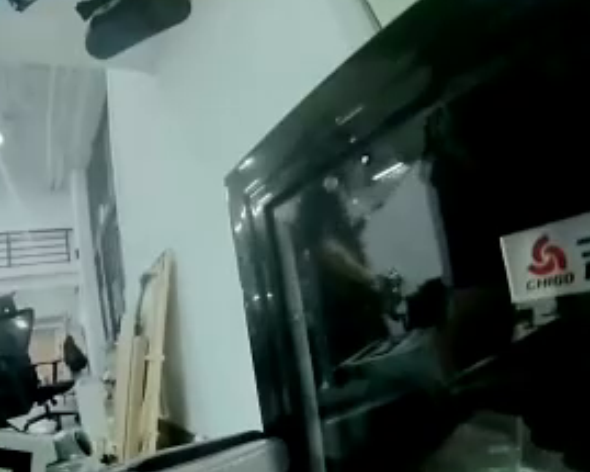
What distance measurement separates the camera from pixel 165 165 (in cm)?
180.6

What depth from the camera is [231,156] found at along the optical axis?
1299 mm

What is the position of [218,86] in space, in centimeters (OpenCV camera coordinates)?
(-30.2, -64.0, 138.2)

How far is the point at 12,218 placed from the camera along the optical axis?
16.622ft

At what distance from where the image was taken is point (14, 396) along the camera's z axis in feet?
4.442

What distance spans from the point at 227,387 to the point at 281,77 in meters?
1.201

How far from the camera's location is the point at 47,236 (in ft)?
17.756

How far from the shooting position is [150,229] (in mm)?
2008

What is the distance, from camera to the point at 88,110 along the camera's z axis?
4637 mm

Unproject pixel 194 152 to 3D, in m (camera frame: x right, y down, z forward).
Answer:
(-0.458, -0.404, 1.536)

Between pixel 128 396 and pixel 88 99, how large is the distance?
4.710 metres

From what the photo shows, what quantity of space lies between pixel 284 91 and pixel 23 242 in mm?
6514

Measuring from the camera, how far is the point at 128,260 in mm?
2419

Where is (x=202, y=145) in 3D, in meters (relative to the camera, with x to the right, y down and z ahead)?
(-0.399, -0.415, 1.476)

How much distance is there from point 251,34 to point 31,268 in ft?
20.495

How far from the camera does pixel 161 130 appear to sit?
1.864 metres
